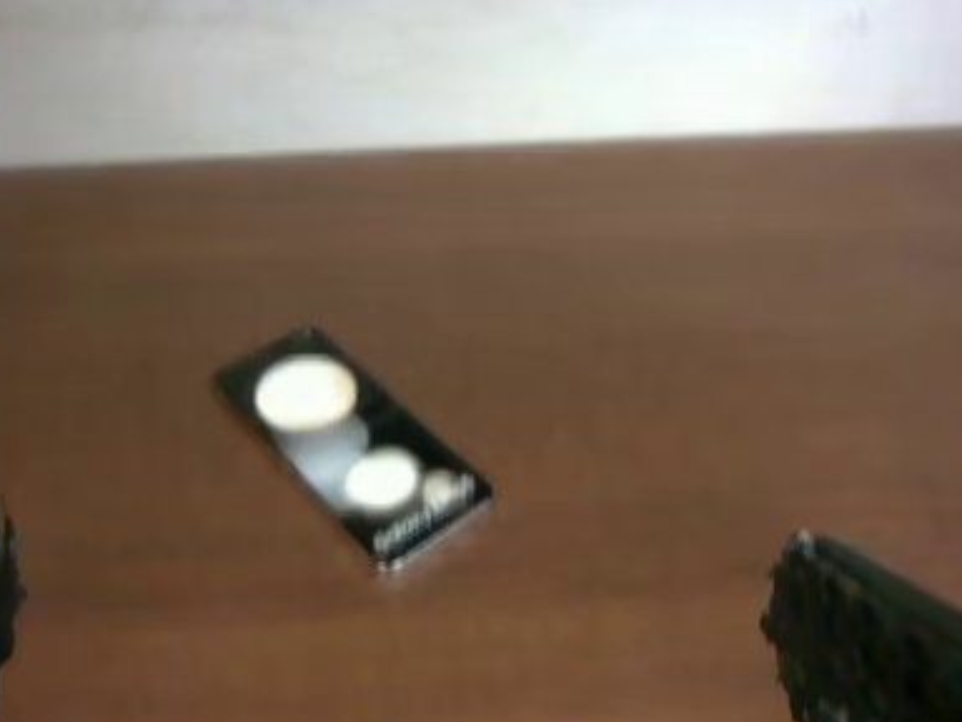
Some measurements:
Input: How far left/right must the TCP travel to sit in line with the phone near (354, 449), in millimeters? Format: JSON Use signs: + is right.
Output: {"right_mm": -28}
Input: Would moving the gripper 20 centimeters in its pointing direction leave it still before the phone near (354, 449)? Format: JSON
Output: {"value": true}
